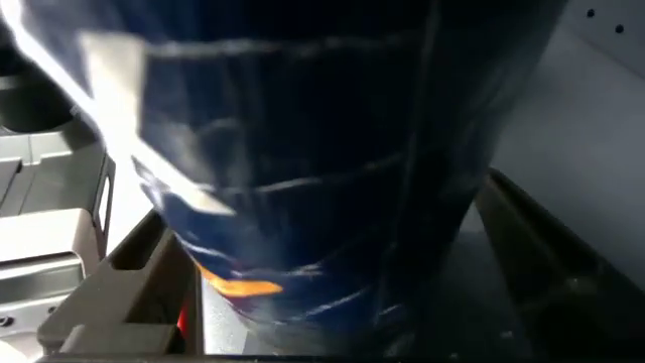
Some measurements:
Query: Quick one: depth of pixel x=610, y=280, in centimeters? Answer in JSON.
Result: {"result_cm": 7.3}
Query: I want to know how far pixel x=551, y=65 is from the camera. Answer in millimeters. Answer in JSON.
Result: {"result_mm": 235}
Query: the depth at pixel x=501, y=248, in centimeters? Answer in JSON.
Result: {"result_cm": 10.0}
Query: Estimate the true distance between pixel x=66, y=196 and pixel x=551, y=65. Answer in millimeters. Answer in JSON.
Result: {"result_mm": 453}
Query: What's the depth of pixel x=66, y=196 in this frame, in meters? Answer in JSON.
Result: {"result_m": 0.338}
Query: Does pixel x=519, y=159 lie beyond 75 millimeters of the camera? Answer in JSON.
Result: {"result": true}
